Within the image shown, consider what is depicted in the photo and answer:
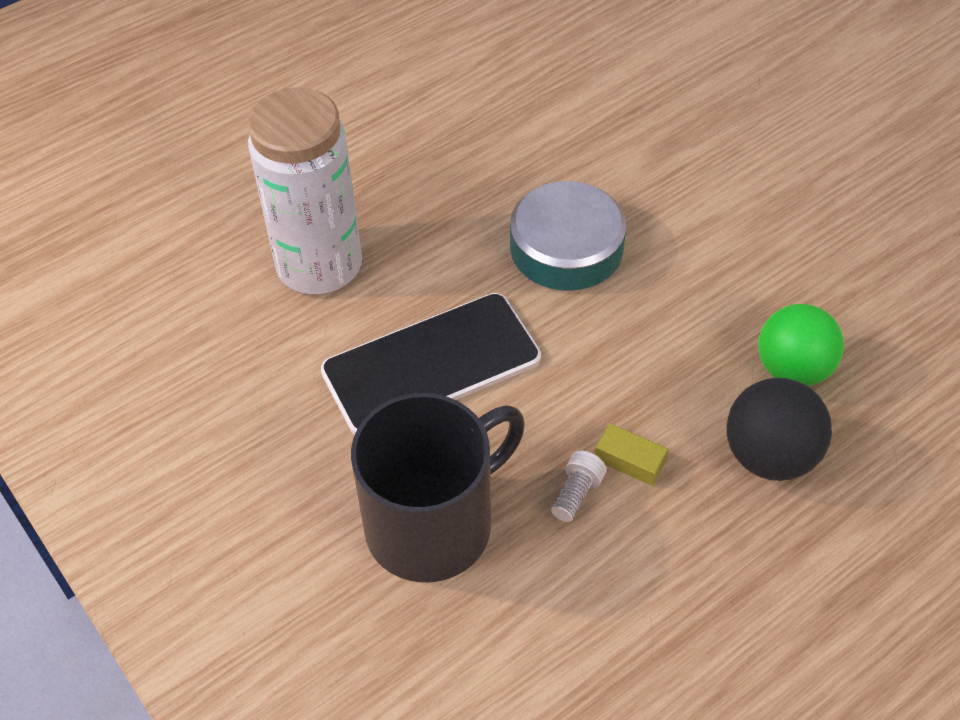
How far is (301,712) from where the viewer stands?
30.07 inches

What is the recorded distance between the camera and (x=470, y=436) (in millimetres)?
796

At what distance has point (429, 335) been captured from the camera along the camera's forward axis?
0.916 metres

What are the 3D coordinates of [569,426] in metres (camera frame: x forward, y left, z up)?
(0.879, -0.061, -0.045)

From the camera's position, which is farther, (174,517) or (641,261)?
(641,261)

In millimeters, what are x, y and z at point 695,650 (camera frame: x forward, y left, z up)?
(783, -131, -177)

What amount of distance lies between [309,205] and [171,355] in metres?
0.155

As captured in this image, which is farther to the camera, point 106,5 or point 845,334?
point 106,5

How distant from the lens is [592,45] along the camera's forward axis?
1105 mm

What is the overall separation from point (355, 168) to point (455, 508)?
375 millimetres

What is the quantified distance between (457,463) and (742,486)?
0.189 meters

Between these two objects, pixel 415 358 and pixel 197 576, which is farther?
pixel 415 358

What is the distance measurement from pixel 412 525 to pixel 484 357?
18.6 cm

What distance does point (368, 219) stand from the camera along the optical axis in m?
0.992

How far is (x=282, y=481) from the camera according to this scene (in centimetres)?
85.7

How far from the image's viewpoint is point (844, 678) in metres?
0.771

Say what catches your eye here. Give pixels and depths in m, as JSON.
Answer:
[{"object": "jar", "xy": [305, 189], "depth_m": 0.853}]

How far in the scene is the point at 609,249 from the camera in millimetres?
927
